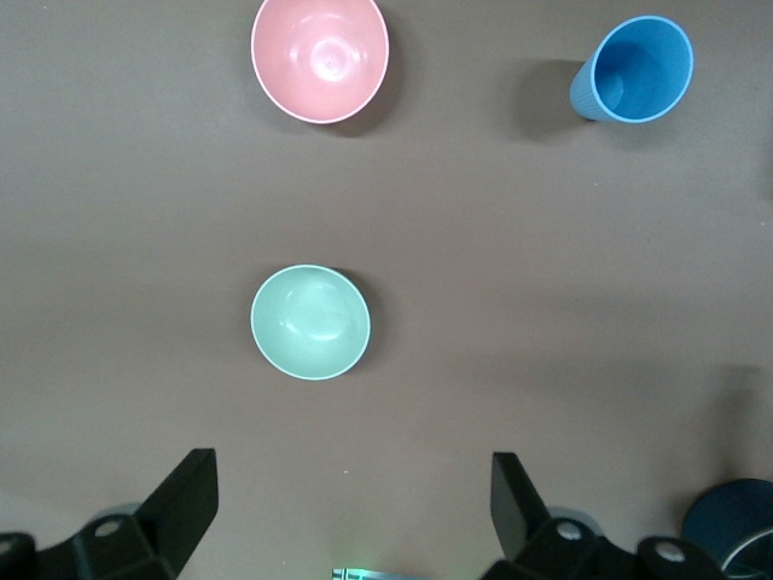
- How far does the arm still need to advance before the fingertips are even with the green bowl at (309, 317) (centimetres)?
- ~41.0 centimetres
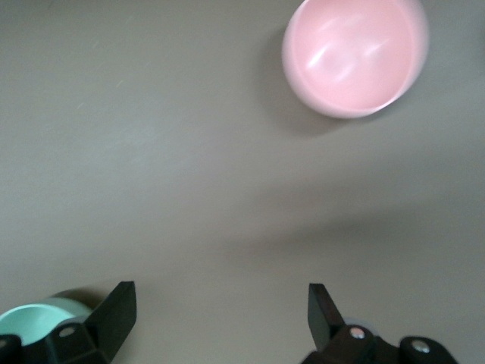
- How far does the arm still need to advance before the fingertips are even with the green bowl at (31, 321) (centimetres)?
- ~19.1 centimetres
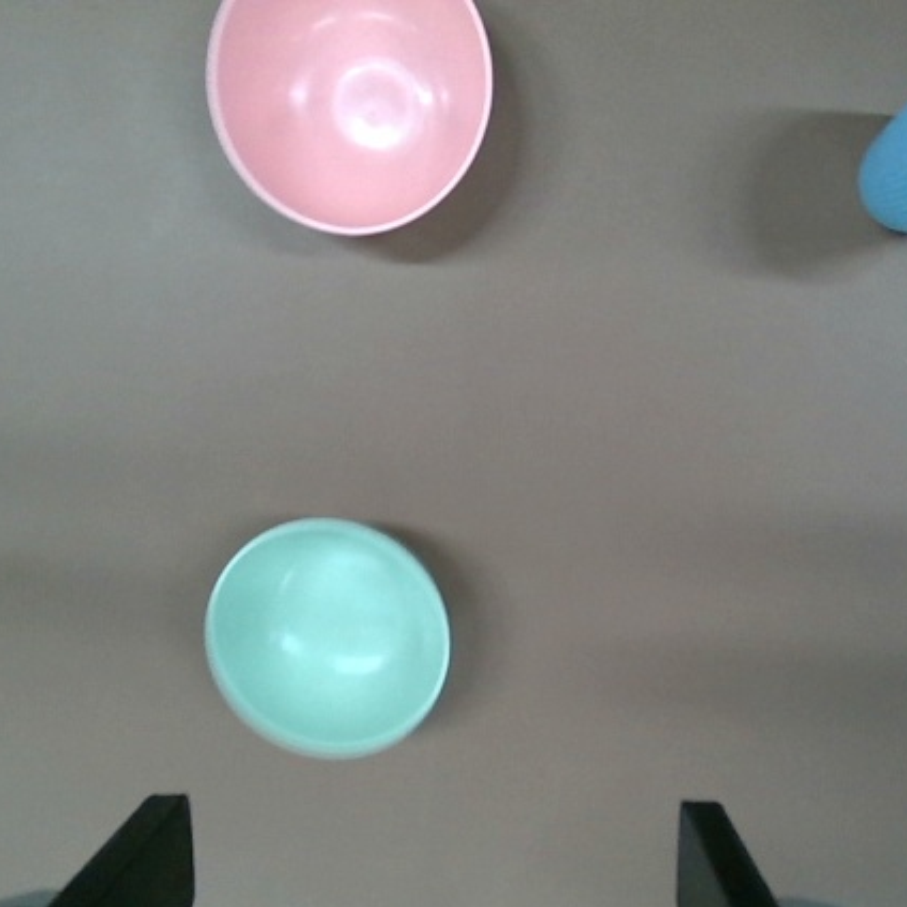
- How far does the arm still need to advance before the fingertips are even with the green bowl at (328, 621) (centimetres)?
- ~33.9 centimetres
